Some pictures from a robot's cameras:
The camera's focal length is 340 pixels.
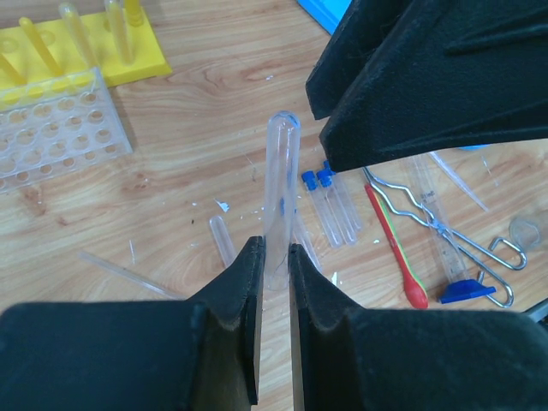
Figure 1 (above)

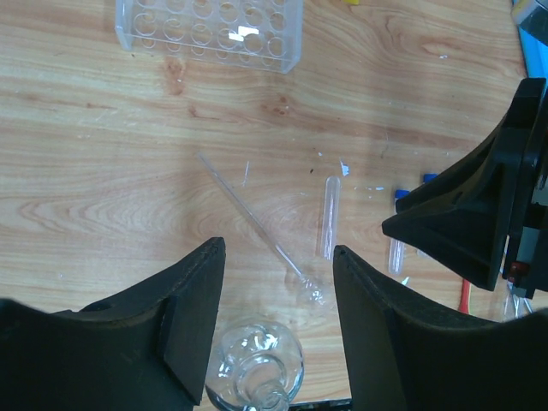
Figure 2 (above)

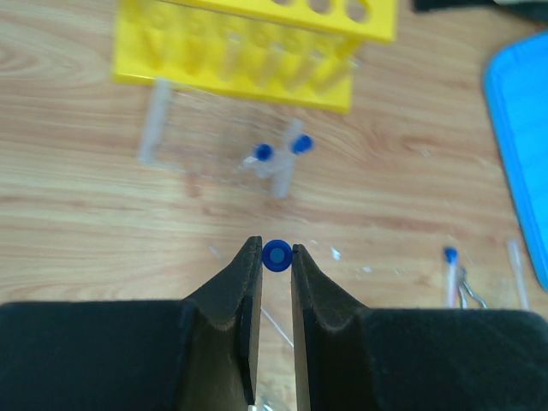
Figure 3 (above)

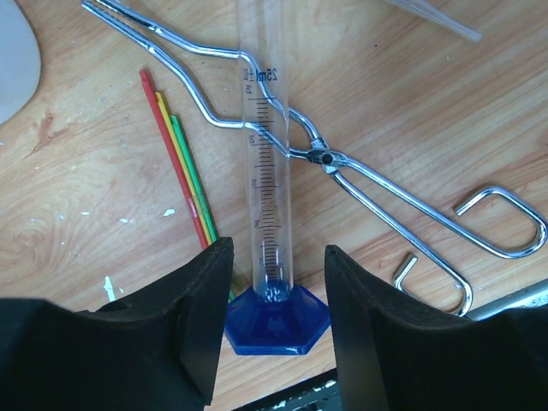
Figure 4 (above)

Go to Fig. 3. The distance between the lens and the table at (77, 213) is 30 centimetres.
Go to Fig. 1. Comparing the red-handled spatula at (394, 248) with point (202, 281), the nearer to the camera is point (202, 281).
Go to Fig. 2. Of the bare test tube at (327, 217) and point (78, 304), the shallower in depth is point (78, 304).
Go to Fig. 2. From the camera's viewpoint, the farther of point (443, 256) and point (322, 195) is point (322, 195).
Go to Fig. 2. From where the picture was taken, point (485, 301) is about 37 centimetres away.
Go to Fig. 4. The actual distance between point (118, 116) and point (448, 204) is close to 17 centimetres.
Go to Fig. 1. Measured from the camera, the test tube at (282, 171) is 13 centimetres away.
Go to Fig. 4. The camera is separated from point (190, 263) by 11 centimetres.
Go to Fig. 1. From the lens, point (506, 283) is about 38 centimetres away.
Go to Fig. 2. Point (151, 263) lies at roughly 27 centimetres from the camera.
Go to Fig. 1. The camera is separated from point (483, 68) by 7 centimetres.
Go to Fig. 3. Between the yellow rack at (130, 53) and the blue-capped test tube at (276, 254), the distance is 25 centimetres.
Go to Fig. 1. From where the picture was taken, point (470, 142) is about 8 centimetres away.
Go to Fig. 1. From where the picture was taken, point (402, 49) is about 7 centimetres away.
